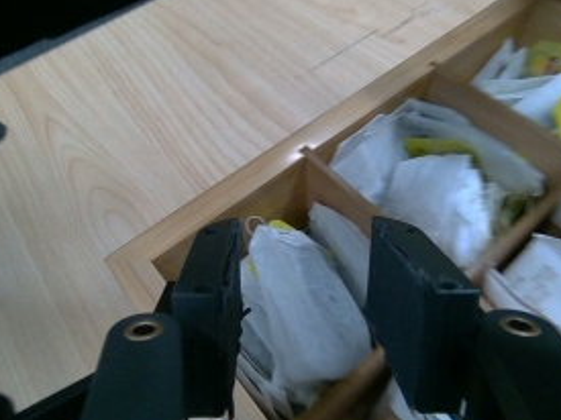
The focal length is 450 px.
Order point (121, 49) and the upright white tea bag at (296, 308) by distance to the camera: which is closest?
From the camera's viewpoint, the closer of point (121, 49) and the upright white tea bag at (296, 308) is the upright white tea bag at (296, 308).
Order point (309, 7) and point (207, 268) by distance to the camera: which is closest?
From the camera's viewpoint, the closer of point (309, 7) and point (207, 268) is point (207, 268).
Order point (460, 186) and point (103, 376) by distance to the camera: which is closest?
From the camera's viewpoint, the closer of point (460, 186) and point (103, 376) is point (103, 376).
0.11 metres: is point (547, 188) farther than that from the camera?
Yep.
Is distance camera to point (331, 213) smaller than 0.1 metres?
Nope.
